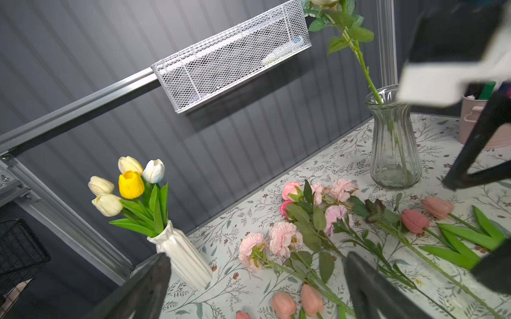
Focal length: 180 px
<question>left/right distance from the fingertips to the pink bloom located at (284, 235)
Measure in inches.</question>
<answer>Right: 2.6 inches</answer>
<question>Is the gripper going to be short of the white ribbed vase located at (190, 266) even after moving 3 inches in the direction it points?</question>
<answer>Yes</answer>
<question>What about the pink rose stem located at (387, 227), within 19 inches of the jaw tips?</question>
<answer>Yes</answer>
<question>Horizontal and vertical move so the jaws point at the white ribbed vase located at (190, 266) (inches)?</question>
<answer>Left: 5.7 inches, down: 11.7 inches</answer>
<question>What is the projected distance from the fingertips to the pink bloom located at (284, 235) along the approach direction (inches)?</question>
<answer>Roughly 8.8 inches</answer>
